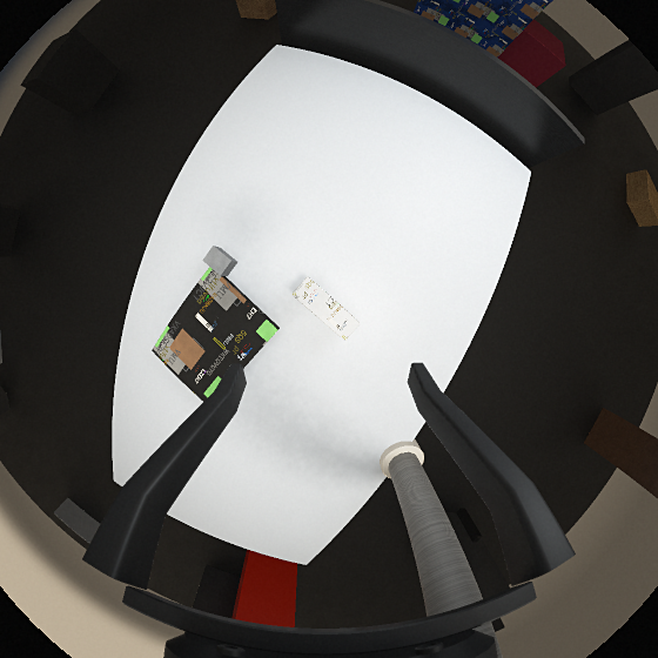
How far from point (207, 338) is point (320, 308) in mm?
195
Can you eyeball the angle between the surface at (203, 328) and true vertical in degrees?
90
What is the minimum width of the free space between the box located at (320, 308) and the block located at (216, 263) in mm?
107
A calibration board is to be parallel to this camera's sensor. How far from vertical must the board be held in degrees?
79
